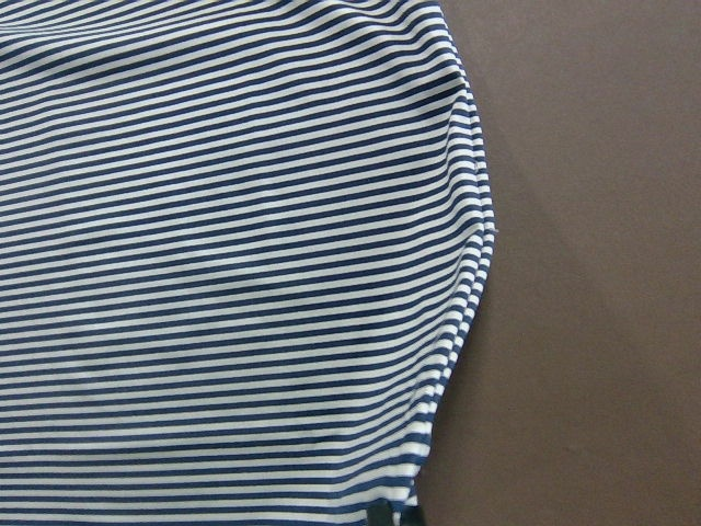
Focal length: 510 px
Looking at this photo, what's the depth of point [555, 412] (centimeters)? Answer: 21.9 centimeters.
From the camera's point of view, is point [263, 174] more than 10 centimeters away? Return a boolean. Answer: True
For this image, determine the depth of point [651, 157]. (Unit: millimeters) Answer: 221 millimeters.
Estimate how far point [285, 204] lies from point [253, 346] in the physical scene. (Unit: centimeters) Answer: 7.2 centimeters.
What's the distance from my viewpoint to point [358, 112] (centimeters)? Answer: 25.1 centimeters.
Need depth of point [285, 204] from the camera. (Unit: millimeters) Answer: 252 millimeters.
